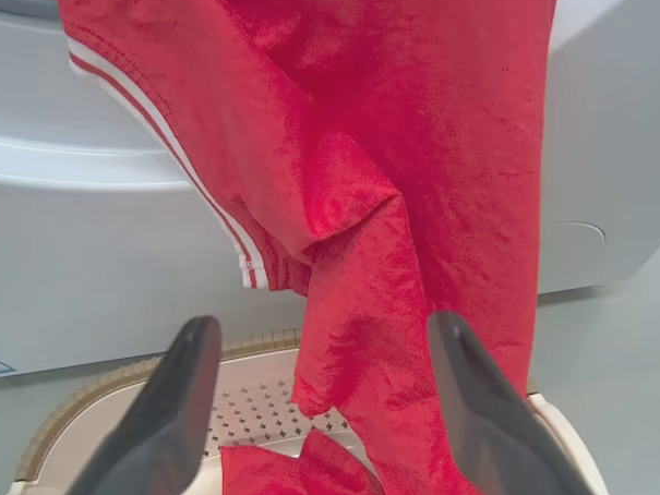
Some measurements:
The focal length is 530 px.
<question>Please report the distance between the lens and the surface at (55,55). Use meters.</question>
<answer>0.210 m</answer>
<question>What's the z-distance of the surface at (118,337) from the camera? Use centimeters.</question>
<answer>32.9 cm</answer>
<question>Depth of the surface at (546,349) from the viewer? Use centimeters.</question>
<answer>43.9 cm</answer>
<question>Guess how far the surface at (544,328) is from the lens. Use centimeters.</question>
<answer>44.6 cm</answer>
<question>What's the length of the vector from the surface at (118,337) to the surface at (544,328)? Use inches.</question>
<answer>13.2 in</answer>
